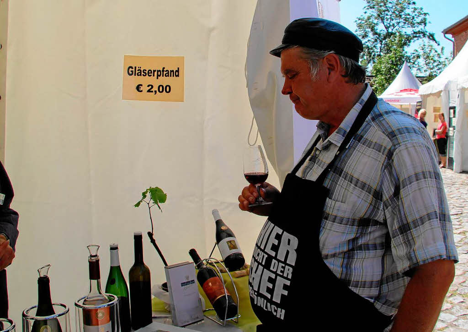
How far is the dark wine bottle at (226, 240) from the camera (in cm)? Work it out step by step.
Edge pixels: (213, 209), (238, 270)
True span: about 26.5 cm
Span in the image = sqrt((238 - 213)^2 + (270 - 209)^2) = 66 px
Focal length: about 380 px
Depth = focal length * true span / span in the image = 380 * 26.5 / 66 = 152.6 cm
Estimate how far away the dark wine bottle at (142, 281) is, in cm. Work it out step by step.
Edge pixels: (138, 232), (142, 327)
True span: about 34.1 cm
Span in the image = sqrt((142 - 138)^2 + (327 - 232)^2) = 95 px
Depth = focal length * true span / span in the image = 380 * 34.1 / 95 = 136.4 cm
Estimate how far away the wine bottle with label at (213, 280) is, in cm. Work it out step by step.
Edge pixels: (193, 248), (231, 319)
True span: about 29.9 cm
Span in the image = sqrt((231 - 193)^2 + (319 - 248)^2) = 81 px
Depth = focal length * true span / span in the image = 380 * 29.9 / 81 = 140.3 cm
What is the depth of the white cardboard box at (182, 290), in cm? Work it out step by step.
Edge pixels: (177, 263), (189, 325)
True span: about 22.9 cm
Span in the image = sqrt((189 - 177)^2 + (325 - 263)^2) = 63 px
Depth = focal length * true span / span in the image = 380 * 22.9 / 63 = 138.1 cm
